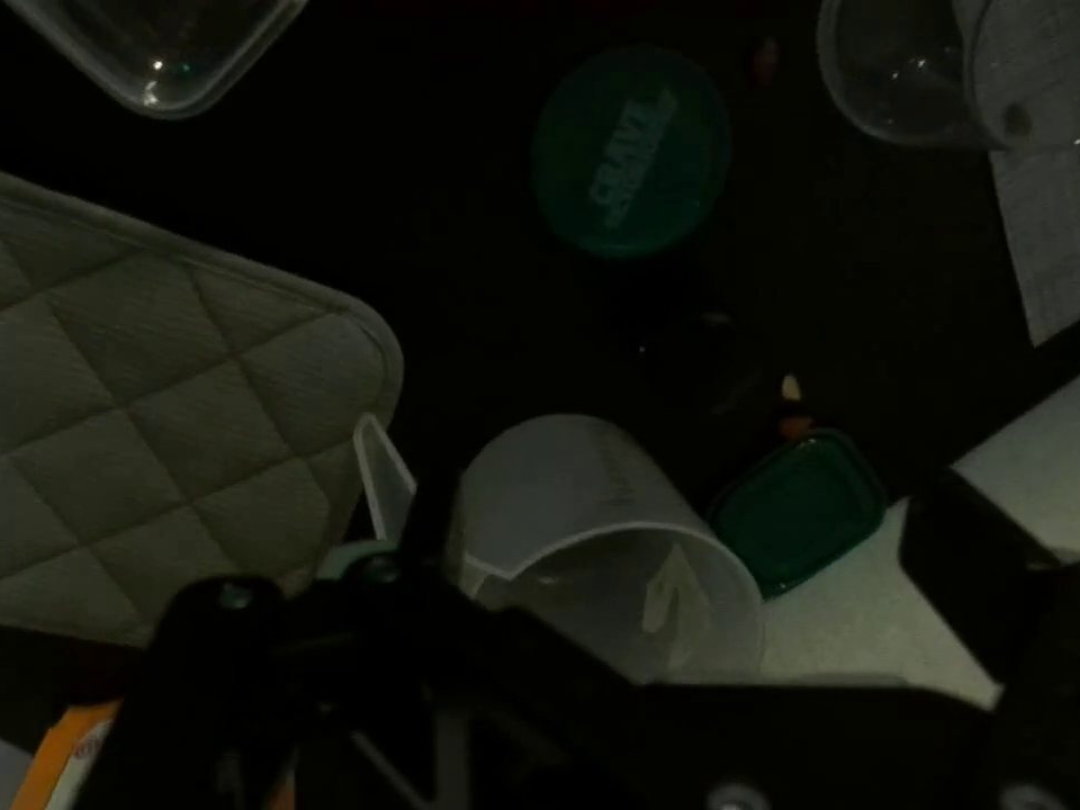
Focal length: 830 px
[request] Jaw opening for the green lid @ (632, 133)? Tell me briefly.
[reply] Somewhere near 9 cm.
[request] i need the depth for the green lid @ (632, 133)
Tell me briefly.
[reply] I'd estimate 34 cm.
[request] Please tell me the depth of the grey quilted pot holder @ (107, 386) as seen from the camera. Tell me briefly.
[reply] Its depth is about 34 cm.
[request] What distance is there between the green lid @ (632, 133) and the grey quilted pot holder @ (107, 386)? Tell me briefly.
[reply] 24 cm
